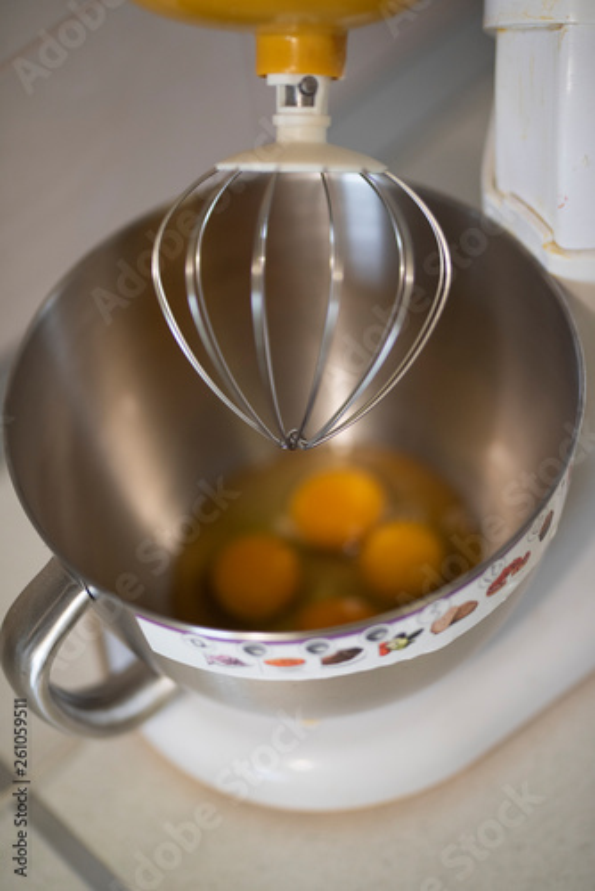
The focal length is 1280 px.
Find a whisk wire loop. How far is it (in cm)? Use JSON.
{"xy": [330, 310], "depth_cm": 45.5}
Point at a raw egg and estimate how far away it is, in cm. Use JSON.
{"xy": [337, 506], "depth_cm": 52.5}
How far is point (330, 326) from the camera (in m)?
0.514
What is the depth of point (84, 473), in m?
0.486
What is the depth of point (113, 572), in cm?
49.3
